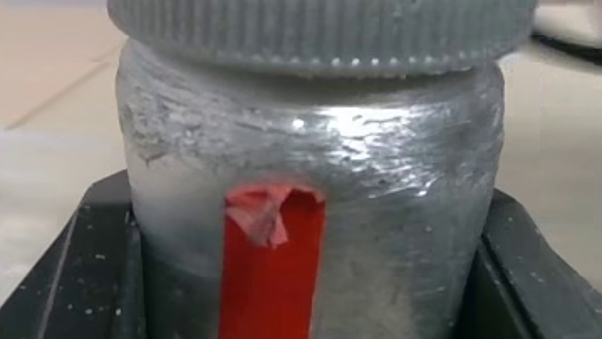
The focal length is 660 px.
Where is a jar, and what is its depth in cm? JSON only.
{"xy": [312, 51], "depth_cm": 5.7}
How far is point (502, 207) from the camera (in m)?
0.080
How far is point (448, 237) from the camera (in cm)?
6.7
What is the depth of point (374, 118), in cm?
6.0
